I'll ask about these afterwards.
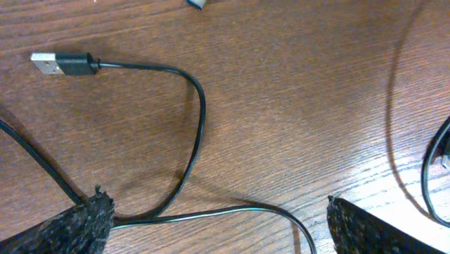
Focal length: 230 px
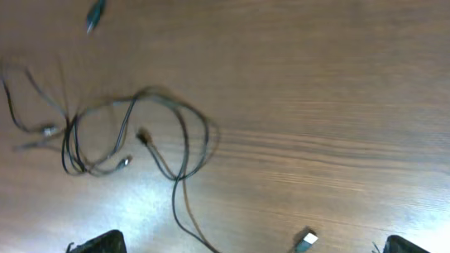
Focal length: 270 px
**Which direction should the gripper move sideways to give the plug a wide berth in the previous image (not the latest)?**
right

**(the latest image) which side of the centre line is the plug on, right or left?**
right

